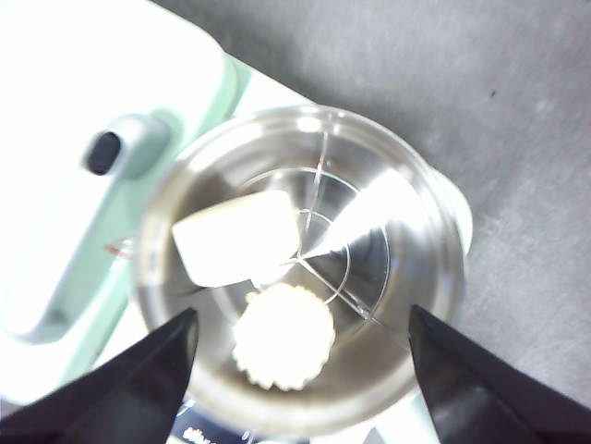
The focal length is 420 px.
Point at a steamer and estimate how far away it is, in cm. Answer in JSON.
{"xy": [405, 185], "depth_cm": 18.8}
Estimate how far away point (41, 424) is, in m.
0.068
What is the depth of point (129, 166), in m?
0.210
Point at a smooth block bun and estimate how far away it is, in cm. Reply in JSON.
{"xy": [236, 237], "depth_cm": 19.7}
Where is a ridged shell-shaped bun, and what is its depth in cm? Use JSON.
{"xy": [282, 336], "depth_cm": 21.7}
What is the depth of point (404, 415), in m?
0.214
